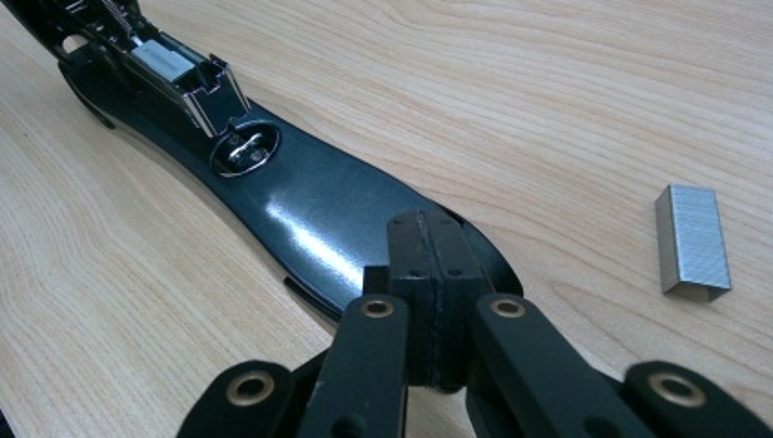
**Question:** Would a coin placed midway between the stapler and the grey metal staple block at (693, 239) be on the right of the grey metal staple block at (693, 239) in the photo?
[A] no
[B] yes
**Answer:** A

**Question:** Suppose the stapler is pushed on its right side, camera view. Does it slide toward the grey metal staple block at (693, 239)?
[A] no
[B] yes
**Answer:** A

